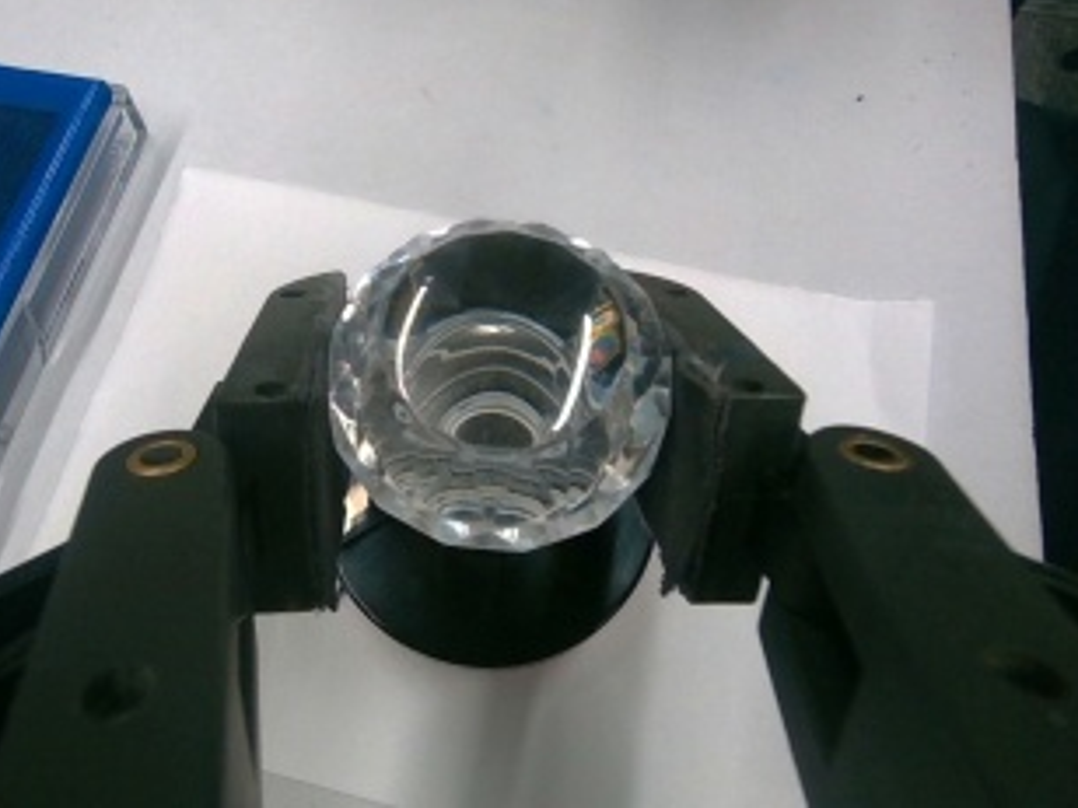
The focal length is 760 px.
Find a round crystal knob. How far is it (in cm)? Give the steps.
Position in the image: (495, 344)
Edge pixels: (335, 374), (667, 398)
Size in pixels = sqrt((667 - 335)^2 + (398 - 374)^2) = 333 px
Actual size: about 3.8 cm
Distance = focal length * actual size / size in pixels = 760 * 3.8 / 333 = 8.7 cm
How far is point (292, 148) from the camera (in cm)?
16.3
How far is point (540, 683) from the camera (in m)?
0.123
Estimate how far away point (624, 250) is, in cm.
15.2
